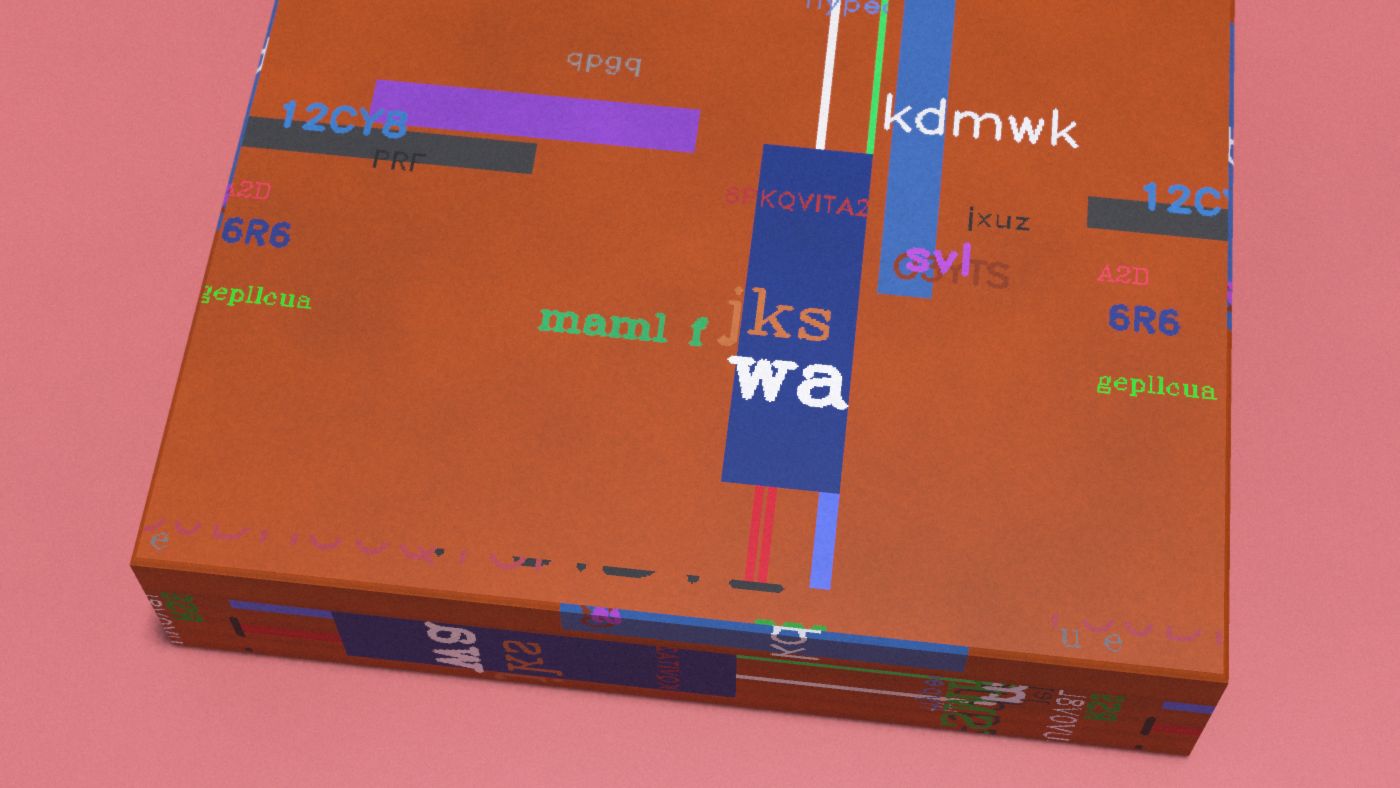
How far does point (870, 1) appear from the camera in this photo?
32.4 cm

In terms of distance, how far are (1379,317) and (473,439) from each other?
0.134m

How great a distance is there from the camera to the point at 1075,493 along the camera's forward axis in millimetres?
287

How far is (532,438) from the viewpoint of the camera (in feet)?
0.954

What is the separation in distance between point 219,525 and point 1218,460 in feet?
0.412

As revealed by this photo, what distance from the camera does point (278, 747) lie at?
0.986 feet

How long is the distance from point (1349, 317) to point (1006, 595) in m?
0.084

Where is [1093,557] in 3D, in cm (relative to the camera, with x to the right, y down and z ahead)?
(4.9, 2.0, 28.3)

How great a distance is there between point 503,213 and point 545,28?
0.102 ft

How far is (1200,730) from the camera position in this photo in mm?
290

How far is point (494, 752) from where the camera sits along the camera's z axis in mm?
300

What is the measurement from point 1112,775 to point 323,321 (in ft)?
0.389

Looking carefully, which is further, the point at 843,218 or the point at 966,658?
the point at 843,218

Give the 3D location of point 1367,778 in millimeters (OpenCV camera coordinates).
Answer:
(87, 50, 298)

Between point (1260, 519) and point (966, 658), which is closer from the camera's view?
point (966, 658)

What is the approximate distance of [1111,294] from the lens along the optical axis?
11.83 inches

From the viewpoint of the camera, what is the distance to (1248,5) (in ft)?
1.173

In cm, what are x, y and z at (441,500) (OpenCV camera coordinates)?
(-3.2, 1.3, 28.7)

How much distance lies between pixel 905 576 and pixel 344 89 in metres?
0.105

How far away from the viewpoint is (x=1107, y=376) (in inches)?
11.60
